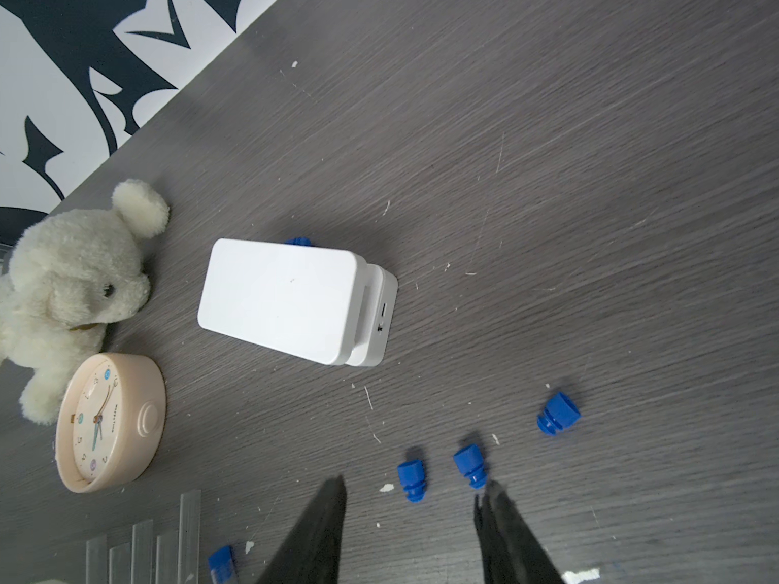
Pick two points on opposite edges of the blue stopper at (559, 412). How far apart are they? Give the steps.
Actual size ≈ 2.2 cm
Opposite edges: (540, 429), (571, 402)
Size in pixels = √((571 - 540)² + (429 - 402)²) = 41 px
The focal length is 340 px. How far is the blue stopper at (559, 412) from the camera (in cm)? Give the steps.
Depth = focal length × actual size / size in pixels = 340 × 2.2 / 41 = 18.2 cm
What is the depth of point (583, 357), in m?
0.194
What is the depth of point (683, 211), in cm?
18.4
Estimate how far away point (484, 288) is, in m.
0.226
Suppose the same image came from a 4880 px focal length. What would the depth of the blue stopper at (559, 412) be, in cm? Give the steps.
Depth = focal length × actual size / size in pixels = 4880 × 2.2 / 41 = 261.9 cm
